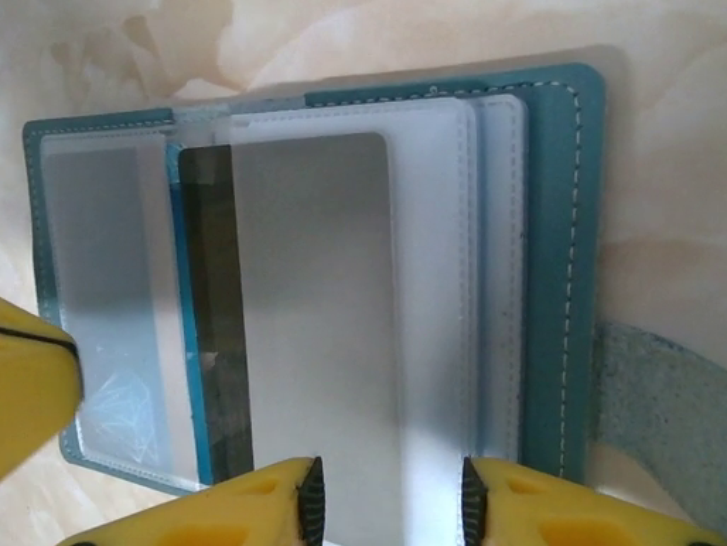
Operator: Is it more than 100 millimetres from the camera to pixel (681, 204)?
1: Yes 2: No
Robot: 2: No
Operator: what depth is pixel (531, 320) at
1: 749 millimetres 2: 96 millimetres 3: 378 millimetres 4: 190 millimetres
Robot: 2: 96 millimetres
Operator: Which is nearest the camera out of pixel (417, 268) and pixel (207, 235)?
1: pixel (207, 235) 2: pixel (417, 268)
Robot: 2: pixel (417, 268)
